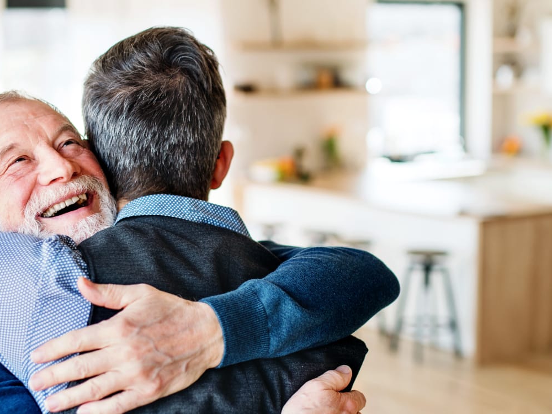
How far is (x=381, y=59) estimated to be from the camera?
729 centimetres

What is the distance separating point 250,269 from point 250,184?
501 centimetres

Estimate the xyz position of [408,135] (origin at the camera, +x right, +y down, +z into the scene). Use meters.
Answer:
(1.20, -0.65, 7.60)

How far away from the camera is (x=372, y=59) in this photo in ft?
23.7

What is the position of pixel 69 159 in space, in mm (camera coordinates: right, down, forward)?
(-324, -75, 1286)

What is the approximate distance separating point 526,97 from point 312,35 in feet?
7.25

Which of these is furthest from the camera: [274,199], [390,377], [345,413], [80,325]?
[274,199]

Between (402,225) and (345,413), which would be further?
(402,225)

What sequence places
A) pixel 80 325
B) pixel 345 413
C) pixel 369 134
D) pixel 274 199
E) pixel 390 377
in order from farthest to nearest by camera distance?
pixel 369 134, pixel 274 199, pixel 390 377, pixel 345 413, pixel 80 325

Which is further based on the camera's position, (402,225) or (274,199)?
(274,199)

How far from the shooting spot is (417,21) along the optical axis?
7393 millimetres

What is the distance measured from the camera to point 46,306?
100 centimetres

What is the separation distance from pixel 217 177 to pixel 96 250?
32cm

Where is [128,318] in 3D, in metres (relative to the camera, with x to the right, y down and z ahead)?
(-0.18, 0.14, 1.01)

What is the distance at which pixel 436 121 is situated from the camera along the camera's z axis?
25.2 ft

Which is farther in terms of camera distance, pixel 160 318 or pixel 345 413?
pixel 345 413

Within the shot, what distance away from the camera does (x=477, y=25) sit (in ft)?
24.4

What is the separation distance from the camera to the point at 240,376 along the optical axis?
45.1 inches

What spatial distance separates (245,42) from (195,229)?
518 cm

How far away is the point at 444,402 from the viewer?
13.2ft

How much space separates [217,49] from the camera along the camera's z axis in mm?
6000

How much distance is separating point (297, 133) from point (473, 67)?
1.98 m

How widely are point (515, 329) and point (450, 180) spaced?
230 cm
